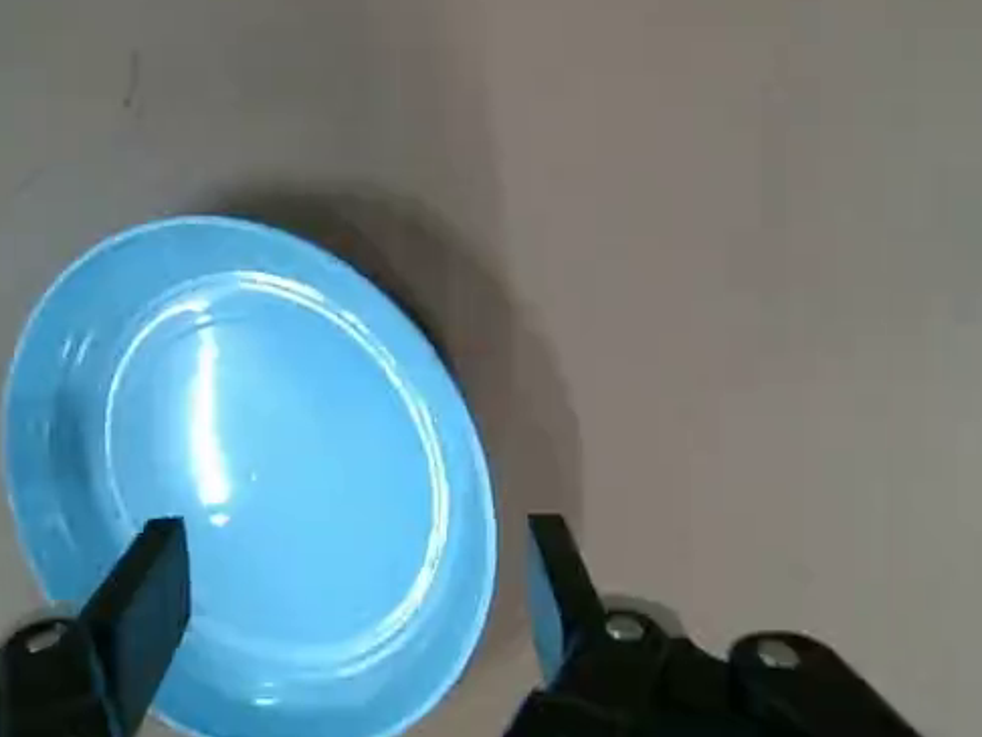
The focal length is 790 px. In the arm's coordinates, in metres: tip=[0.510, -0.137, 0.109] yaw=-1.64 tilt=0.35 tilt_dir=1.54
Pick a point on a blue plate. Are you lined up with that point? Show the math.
Blue plate: at (211, 372)
Going straight down, the gripper lands at: (494, 388)
Offset right in the picture ~ -0.107 m
Offset up in the picture ~ -0.002 m
Picture right, in the arm's axes = (cos(yaw), sin(yaw)) = (cos(-1.64), sin(-1.64)) = (-0.069, -0.998)
Picture up, in the arm's axes = (-sin(yaw), cos(yaw)) = (0.998, -0.069)
Move = offset right * picture right + offset up * picture up = -0.107 * (-0.069, -0.998) + (-0.002) * (0.998, -0.069) = (0.005, 0.107) m
Goal = tip + move = (0.510, -0.137) + (0.005, 0.107) = (0.515, -0.030) m
Length of the move = sqrt(0.005**2 + 0.107**2) = 0.107 m
Lined up (within 0.02 m)? 0.107 >= 0.02, so no
